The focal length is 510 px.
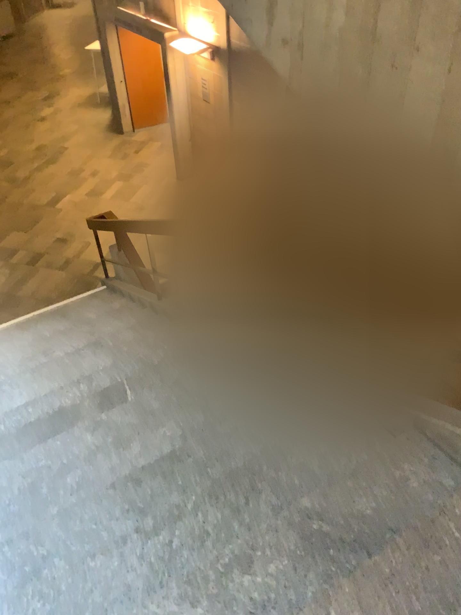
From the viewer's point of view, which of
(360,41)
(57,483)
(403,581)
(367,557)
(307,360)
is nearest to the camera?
(403,581)

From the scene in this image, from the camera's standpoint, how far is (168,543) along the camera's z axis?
1820 millimetres

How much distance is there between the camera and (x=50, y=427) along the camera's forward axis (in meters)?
2.96

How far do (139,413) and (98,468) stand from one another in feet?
1.55

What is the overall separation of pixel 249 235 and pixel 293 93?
26.3 inches

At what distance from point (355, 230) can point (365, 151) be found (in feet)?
1.04

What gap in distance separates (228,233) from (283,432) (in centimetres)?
102

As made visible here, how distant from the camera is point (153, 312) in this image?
4559mm

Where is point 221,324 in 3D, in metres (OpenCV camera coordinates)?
(-0.06, 0.17, 3.68)

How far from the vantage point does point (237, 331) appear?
3.49m

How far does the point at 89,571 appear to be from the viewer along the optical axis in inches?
70.8

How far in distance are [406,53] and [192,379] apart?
2077 millimetres

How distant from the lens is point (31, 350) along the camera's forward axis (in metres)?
4.53

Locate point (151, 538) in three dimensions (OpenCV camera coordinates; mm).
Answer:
(-286, 867, 1863)

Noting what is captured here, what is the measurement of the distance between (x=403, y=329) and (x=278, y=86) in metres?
1.22

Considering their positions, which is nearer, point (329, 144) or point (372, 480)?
point (372, 480)

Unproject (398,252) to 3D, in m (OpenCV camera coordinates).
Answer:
(0.58, -0.17, 1.75)

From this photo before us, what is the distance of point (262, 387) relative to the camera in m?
2.77

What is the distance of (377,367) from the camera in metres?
2.25

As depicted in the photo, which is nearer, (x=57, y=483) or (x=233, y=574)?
(x=233, y=574)

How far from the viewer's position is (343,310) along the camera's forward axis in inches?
90.4

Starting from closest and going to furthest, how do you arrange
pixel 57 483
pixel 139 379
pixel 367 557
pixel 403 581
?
pixel 403 581 → pixel 367 557 → pixel 57 483 → pixel 139 379

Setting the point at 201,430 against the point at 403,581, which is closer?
the point at 403,581
